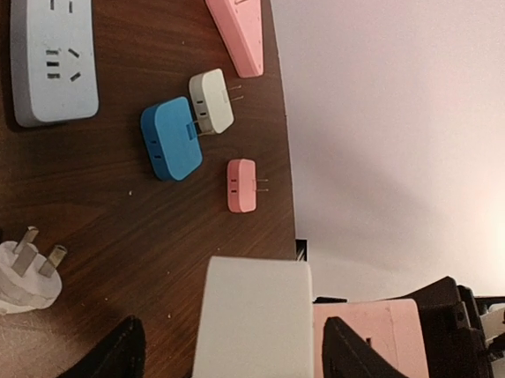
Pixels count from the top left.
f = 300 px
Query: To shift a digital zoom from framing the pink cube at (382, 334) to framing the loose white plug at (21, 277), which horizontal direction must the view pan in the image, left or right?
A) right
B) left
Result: B)
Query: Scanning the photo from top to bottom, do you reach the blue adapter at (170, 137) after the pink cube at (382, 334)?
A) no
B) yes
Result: A)
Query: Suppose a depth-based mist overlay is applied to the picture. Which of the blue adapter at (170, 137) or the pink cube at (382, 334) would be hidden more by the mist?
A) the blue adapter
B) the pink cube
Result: A)
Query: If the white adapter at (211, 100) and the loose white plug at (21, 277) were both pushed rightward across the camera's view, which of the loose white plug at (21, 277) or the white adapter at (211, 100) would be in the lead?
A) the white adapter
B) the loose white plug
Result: A)
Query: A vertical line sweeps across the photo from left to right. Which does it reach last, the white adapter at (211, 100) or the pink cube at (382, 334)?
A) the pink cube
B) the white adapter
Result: A)
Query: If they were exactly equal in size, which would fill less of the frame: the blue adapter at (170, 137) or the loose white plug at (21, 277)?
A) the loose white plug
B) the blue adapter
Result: B)
